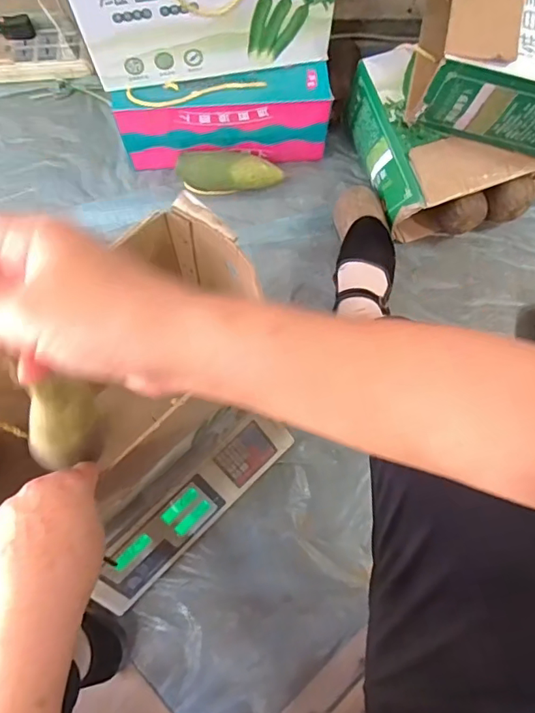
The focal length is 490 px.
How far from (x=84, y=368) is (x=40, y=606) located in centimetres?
15.7

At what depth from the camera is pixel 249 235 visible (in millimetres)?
843

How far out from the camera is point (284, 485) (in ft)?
2.338

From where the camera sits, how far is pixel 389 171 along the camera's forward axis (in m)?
0.773

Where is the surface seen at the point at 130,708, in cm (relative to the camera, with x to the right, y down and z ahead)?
(-18.0, 46.3, 64.6)

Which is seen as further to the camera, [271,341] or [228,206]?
[228,206]

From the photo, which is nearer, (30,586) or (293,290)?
(30,586)

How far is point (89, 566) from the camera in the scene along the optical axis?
0.989 ft

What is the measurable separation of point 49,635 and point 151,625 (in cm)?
46.7

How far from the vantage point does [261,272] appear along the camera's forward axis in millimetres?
826

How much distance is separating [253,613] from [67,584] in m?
0.479

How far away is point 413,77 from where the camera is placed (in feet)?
2.505

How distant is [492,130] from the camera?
71.9 cm

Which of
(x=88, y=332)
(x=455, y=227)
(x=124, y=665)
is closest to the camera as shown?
(x=88, y=332)

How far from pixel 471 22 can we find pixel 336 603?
79.9 cm

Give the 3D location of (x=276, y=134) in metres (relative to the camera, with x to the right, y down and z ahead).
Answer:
(0.015, -0.369, 0.817)

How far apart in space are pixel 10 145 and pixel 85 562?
2.826 feet

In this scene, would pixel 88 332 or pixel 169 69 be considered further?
pixel 169 69

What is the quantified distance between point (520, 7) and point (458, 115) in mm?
138

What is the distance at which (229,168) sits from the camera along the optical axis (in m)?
0.822

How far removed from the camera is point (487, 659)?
0.322 metres

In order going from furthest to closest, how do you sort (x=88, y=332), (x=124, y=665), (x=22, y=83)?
(x=22, y=83) > (x=124, y=665) > (x=88, y=332)

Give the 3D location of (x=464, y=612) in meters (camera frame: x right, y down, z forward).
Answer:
(0.132, 0.171, 0.328)
